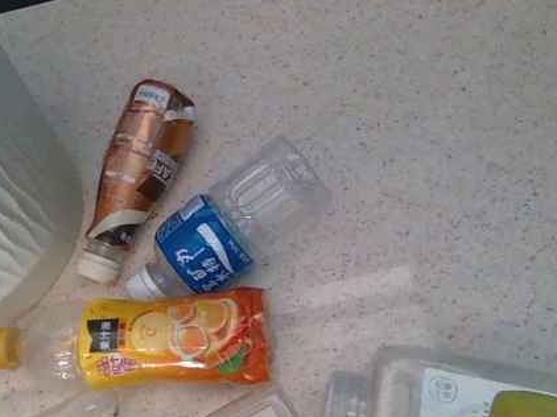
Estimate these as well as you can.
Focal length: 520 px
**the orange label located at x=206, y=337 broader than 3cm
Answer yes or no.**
Yes

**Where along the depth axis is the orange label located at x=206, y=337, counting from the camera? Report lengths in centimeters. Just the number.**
32.8

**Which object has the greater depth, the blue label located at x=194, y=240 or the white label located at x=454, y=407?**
blue label

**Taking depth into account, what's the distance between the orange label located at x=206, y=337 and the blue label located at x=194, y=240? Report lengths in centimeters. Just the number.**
6.7

